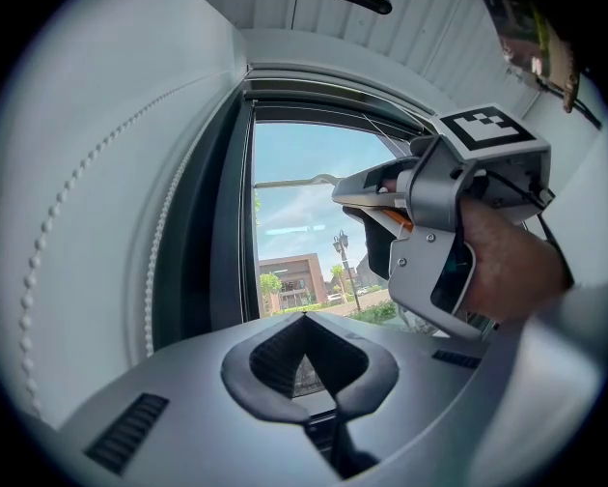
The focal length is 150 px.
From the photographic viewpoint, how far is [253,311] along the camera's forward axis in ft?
0.465

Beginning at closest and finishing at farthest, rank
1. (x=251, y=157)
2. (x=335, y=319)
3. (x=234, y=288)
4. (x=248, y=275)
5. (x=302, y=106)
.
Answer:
(x=335, y=319) < (x=234, y=288) < (x=248, y=275) < (x=251, y=157) < (x=302, y=106)

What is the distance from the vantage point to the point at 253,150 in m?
0.269

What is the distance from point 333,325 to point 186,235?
14.5 cm

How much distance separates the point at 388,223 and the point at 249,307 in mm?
157

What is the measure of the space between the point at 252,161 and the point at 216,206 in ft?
0.472

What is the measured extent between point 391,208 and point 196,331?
202mm

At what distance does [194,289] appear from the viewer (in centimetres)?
10.9

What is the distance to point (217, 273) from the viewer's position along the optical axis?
0.121m

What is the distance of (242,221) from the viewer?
17.3cm

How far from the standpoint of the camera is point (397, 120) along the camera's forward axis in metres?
0.460

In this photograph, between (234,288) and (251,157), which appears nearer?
(234,288)

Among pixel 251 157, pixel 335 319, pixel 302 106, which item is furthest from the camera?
pixel 302 106

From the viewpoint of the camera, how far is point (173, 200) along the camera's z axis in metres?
0.110

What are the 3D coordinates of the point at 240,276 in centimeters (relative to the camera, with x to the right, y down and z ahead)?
(-6.3, 3.3, 13.5)

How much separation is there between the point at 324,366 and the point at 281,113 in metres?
0.637

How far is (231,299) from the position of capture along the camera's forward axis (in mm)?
115

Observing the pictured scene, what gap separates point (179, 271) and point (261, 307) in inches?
3.59

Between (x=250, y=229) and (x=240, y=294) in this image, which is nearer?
(x=240, y=294)

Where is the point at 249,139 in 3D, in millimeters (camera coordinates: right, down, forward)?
(-117, -224, 261)

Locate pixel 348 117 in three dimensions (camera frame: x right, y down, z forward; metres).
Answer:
(0.173, -0.481, 0.436)

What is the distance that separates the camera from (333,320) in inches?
3.50

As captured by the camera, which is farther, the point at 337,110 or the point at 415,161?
the point at 337,110
